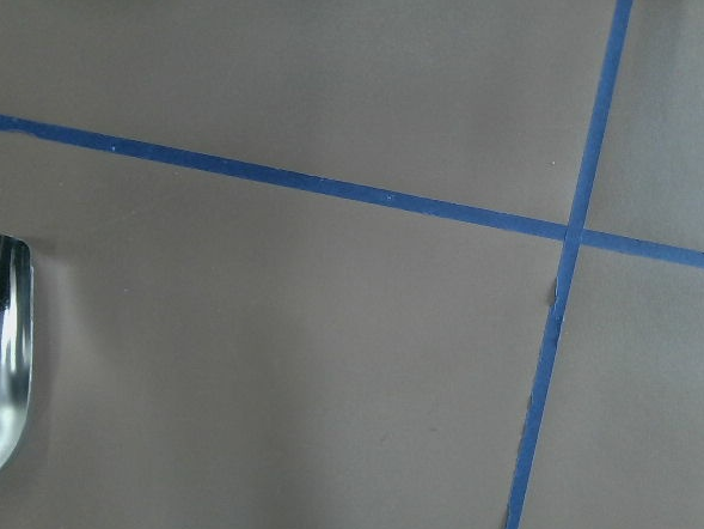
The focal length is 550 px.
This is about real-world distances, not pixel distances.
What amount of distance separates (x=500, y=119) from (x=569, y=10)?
0.079 metres

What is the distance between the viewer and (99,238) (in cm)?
34.0

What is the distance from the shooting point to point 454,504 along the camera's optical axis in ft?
1.165

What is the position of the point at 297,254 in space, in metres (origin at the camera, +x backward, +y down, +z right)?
(-0.343, -0.006, -0.034)

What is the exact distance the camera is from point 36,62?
0.333m

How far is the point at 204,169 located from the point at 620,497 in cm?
33.9

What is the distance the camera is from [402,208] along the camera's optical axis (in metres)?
0.343

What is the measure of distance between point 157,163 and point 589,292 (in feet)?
0.921

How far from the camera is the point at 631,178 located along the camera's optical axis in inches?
13.53

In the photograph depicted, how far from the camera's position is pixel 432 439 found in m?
0.352

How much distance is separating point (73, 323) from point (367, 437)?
196 millimetres

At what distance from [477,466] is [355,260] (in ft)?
0.506

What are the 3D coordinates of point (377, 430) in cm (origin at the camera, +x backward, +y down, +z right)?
(-35.1, 10.5, 1.6)

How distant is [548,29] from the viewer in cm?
33.7

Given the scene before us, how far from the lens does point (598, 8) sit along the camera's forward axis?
33.7 cm

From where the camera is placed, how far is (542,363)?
350 mm

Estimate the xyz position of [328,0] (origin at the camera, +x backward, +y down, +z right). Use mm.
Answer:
(-334, -159, -14)

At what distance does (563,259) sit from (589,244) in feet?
0.062
